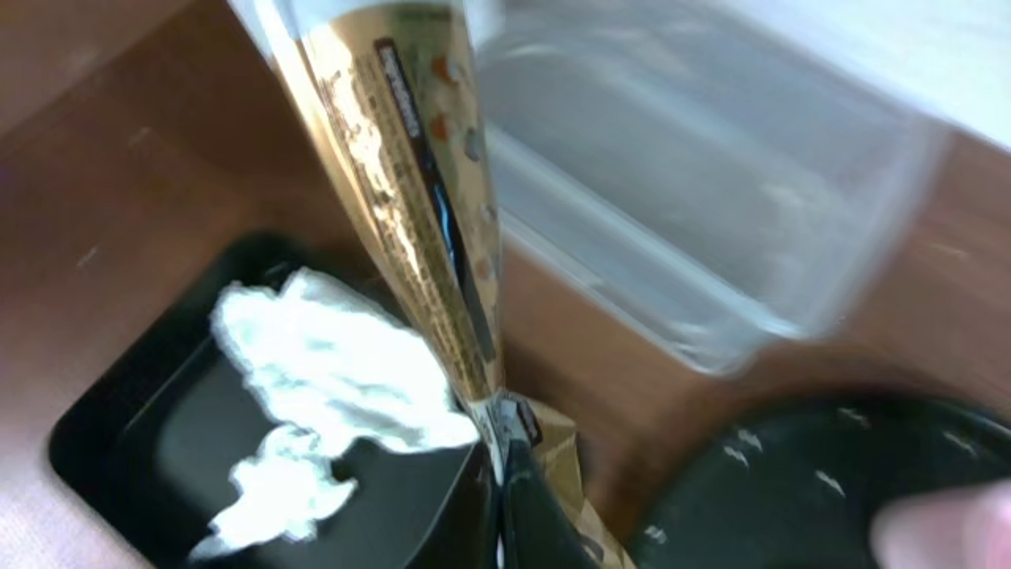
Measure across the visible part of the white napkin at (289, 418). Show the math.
Actual size ~ 15.7 cm
Edge pixels: (220, 301), (341, 504)
Size in the image = sqrt((341 - 220)**2 + (504 - 301)**2) = 236 px
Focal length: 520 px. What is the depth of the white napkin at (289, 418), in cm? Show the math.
Distance = focal length * actual size / size in the image = 520 * 15.7 / 236 = 34.6 cm
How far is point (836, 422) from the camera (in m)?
0.336
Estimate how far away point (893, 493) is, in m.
0.321
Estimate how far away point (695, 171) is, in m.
0.411
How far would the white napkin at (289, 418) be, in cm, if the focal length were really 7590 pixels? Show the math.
Distance = focal length * actual size / size in the image = 7590 * 15.7 / 236 = 504.9 cm
